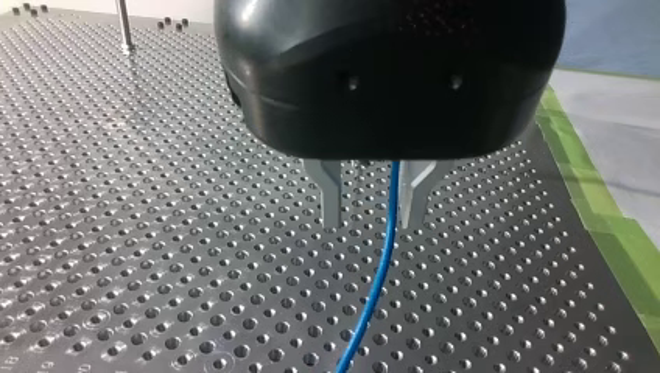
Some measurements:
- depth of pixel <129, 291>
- Looks like 30.3 cm.
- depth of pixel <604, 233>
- Looks like 39.5 cm.
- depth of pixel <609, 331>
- Looks like 31.1 cm.
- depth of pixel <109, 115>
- Looks like 49.9 cm.
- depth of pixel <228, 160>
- Looks like 44.3 cm.
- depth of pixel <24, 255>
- Looks like 32.1 cm.
